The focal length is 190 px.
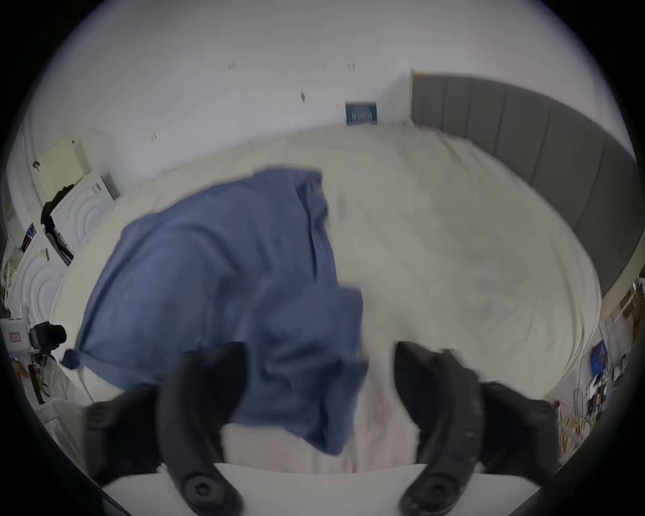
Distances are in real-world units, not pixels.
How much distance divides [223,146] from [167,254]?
95.1 cm

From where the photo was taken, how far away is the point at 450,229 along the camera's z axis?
25.6 centimetres

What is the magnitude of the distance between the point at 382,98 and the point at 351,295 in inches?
45.28

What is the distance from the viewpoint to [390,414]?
0.128 m

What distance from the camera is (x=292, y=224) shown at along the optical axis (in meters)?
0.292

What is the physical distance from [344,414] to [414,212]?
0.977 feet

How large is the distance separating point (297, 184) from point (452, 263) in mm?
301

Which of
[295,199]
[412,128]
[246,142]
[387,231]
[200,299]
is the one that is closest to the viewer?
[200,299]

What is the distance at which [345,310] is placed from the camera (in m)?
0.197

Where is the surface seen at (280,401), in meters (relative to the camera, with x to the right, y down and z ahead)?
(-0.040, 0.135, 0.144)

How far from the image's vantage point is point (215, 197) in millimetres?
373

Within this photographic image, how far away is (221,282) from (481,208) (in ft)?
1.523

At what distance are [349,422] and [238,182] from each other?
0.481 m

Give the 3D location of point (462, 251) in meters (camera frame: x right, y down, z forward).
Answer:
(0.201, -0.010, 0.229)

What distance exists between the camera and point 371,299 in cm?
20.7

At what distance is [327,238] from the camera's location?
270 millimetres

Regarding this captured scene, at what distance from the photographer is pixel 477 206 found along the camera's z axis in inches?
11.01

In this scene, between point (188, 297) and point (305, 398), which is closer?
point (305, 398)

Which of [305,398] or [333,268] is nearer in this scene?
[305,398]

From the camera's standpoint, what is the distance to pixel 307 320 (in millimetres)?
193

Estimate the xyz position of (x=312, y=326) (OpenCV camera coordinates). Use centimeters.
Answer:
(-1.1, 6.9, 18.8)

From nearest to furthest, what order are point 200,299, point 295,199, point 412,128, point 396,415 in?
point 396,415, point 200,299, point 295,199, point 412,128

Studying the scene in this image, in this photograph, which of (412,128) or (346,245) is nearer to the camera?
(346,245)
